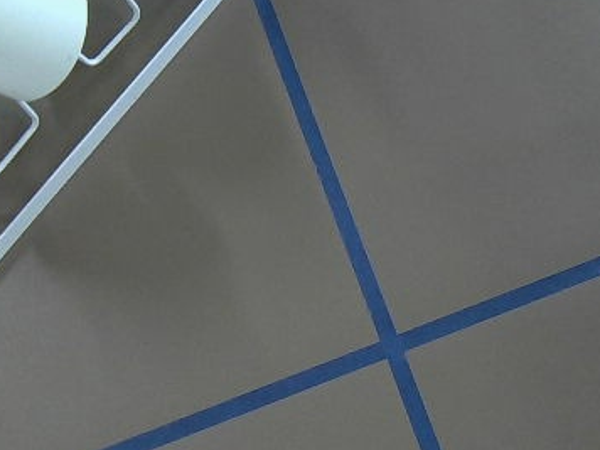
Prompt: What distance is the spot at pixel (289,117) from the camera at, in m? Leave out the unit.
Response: 0.461

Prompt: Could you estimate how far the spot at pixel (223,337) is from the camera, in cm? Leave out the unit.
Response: 43.5

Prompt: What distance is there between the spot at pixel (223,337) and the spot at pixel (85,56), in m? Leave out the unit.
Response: 0.190

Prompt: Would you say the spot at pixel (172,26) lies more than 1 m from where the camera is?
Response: nope

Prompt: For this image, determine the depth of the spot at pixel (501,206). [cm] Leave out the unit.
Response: 42.9

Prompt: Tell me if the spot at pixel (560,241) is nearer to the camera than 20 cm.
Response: nope

